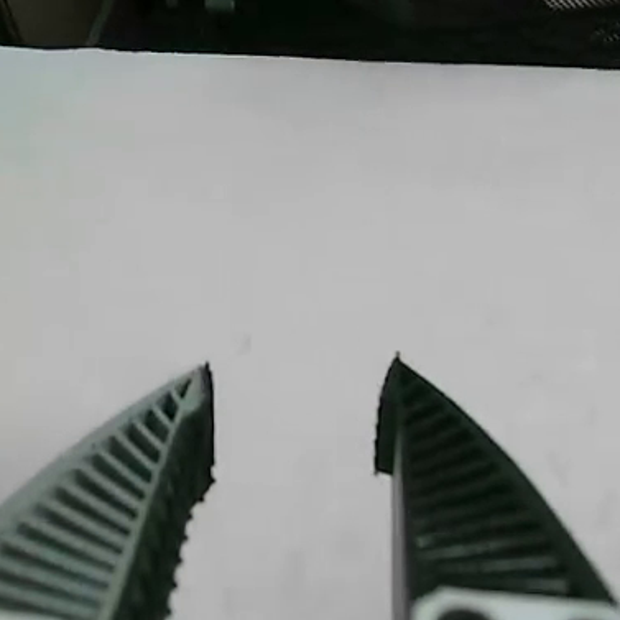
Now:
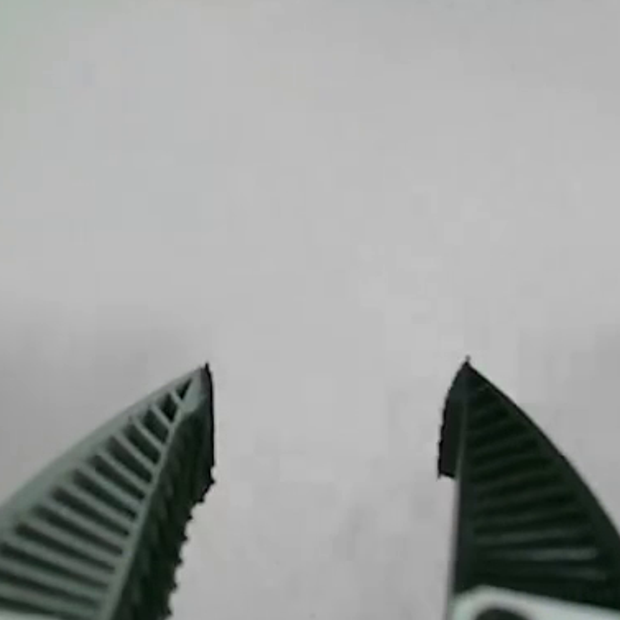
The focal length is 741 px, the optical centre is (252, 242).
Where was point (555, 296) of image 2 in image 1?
[456, 341]
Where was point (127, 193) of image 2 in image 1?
[77, 308]
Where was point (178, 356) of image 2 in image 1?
hidden
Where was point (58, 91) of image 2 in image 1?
[11, 232]
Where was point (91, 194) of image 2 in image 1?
[45, 313]
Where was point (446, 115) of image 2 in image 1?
[347, 206]
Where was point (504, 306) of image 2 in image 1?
[413, 355]
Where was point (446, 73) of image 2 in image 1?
[344, 172]
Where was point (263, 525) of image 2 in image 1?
[218, 575]
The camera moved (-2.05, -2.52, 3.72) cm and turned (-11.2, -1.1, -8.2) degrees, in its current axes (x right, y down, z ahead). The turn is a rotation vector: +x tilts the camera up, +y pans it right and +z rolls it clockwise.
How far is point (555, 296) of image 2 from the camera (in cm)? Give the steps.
Match in image 1: (456, 341)
Lens distortion: small
Without the rotation = (456, 341) rotated by (11.2, 1.1, 8.2) degrees = (463, 225)
Shift in x = 463 - 555 = -92 px
Pixels from centre = 463 - 252 = 211 px
Depth = (focal length * move right - pixels from centre * move ahead) / shift = (741 * (-2.05) - 211 * 3.72) / (-92) = (-1519.05 - 784.92) / (-92) = -2303.97 / (-92) = 25.0 cm
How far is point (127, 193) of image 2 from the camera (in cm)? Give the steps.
Match in image 1: (77, 308)
Lens distortion: small
Without the rotation = (77, 308) rotated by (11.2, 1.1, 8.2) degrees = (94, 138)
Shift in y = 138 - 193 = -55 px
Pixels from centre = 138 - 242 = -104 px
Depth = (focal length * move down - pixels from centre * move ahead) / shift = (741 * (-2.52) - (-104) * 3.72) / (-55) = (-1867.32 - (-386.88)) / (-55) = -1480.44 / (-55) = 26.9 cm
